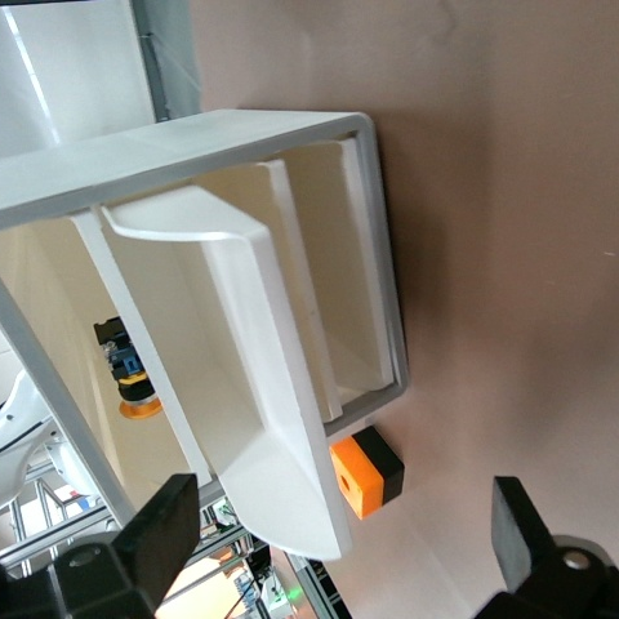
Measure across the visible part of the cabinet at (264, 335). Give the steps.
Real span ~ 29.8 cm
Opposite edges: (27, 369), (399, 317)
Apparent span = sqrt((399 - 27)**2 + (369 - 317)**2) = 376 px
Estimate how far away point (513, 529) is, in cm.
12.4
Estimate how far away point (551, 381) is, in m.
0.343
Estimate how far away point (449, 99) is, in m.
0.329
